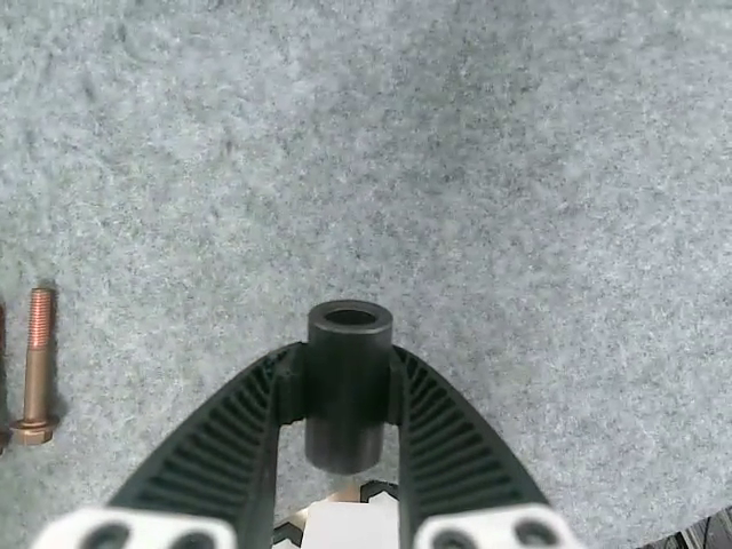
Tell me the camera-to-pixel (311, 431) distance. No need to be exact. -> 13 centimeters
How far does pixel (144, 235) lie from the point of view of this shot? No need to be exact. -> 25 centimeters
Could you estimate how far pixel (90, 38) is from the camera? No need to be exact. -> 25 centimeters
